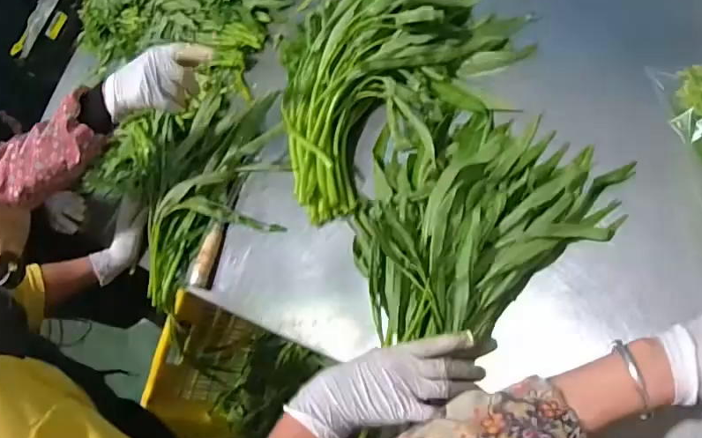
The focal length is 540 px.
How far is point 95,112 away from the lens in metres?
0.657

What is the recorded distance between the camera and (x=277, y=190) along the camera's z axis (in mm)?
744

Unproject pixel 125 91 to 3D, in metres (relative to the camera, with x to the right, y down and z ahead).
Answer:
(-0.294, -0.163, 0.638)

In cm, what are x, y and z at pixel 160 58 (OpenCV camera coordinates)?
(-24.6, -19.9, 62.9)

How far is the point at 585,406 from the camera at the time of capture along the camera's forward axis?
1.079ft

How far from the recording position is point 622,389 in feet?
1.071

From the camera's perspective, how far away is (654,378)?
0.313m

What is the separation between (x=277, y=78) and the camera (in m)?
0.834

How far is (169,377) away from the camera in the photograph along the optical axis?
1.125m

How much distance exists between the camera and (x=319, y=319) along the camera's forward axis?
0.639 meters

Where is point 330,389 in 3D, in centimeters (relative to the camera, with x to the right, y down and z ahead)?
(-2.2, 15.1, 46.8)

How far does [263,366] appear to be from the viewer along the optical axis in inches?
47.85
